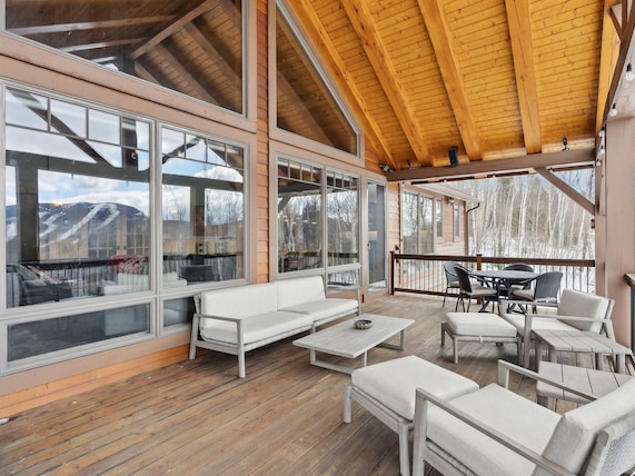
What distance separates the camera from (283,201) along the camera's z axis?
5277mm

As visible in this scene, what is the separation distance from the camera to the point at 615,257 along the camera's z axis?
4.03 metres

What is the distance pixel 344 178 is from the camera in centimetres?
658

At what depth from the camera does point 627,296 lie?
4.01m

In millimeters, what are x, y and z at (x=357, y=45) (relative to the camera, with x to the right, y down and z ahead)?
(678, -3238, 5818)

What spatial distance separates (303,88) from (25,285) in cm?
463

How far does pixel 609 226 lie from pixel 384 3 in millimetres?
4247

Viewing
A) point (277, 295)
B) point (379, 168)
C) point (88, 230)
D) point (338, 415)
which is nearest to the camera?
point (338, 415)

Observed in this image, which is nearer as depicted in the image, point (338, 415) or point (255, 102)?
point (338, 415)

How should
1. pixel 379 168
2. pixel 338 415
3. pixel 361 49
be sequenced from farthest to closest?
pixel 379 168, pixel 361 49, pixel 338 415

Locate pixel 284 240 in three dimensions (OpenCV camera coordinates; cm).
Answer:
(-50, 4, 532)

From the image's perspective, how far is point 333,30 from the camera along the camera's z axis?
5761 mm

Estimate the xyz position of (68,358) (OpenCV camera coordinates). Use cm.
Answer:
(-215, 105, 308)

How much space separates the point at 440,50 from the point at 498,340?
413cm

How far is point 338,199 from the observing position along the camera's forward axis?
6424mm

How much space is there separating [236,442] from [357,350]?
123 centimetres

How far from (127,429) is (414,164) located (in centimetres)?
686

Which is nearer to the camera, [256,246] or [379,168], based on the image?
[256,246]

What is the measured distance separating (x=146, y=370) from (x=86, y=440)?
1.23m

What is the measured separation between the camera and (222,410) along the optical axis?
2.74m

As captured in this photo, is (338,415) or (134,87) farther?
(134,87)

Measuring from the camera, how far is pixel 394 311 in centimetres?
610

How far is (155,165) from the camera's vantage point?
12.2ft
